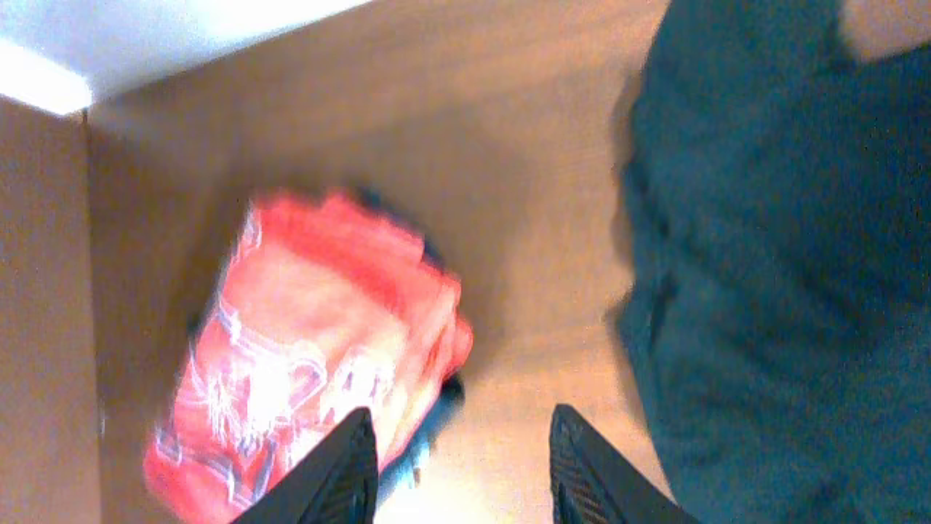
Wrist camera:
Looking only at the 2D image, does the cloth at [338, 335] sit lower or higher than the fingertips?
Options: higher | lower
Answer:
higher
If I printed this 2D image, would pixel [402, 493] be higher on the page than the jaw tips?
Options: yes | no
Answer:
no
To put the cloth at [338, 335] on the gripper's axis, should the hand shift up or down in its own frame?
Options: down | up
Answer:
down
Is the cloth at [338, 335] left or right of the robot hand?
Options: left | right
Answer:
left
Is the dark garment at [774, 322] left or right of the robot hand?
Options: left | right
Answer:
right
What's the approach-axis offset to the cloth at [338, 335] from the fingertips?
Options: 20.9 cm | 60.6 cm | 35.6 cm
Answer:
20.9 cm
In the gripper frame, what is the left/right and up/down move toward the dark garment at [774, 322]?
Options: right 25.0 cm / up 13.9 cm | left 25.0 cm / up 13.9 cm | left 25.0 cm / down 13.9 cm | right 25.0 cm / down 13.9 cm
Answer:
right 25.0 cm / down 13.9 cm
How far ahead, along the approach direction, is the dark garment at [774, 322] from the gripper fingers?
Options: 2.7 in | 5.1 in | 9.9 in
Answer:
9.9 in
